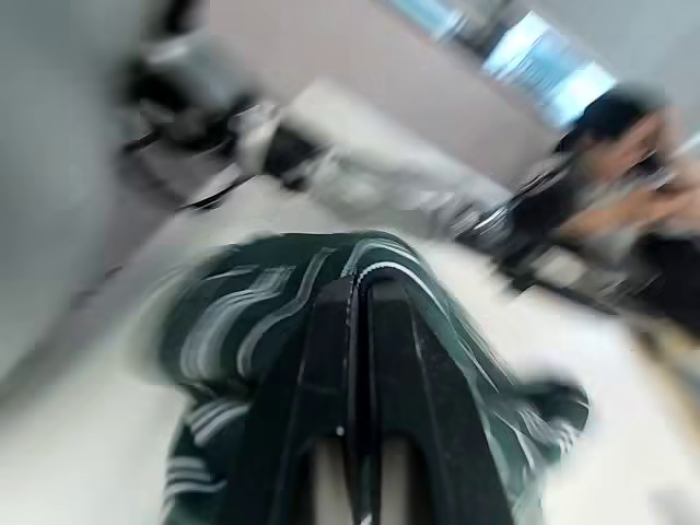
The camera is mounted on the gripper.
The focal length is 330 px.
Operator: So is the spot at pixel 263,144 further from the camera than 80 cm, would you say? Yes or no?
Robot: No
Operator: how far is it the spot at pixel 76,158 to the spot at pixel 88,231
[cm]
Robot: 5.5 cm
Operator: How far from the camera would you say the spot at pixel 76,158 is? [cm]
Robot: 18.2 cm
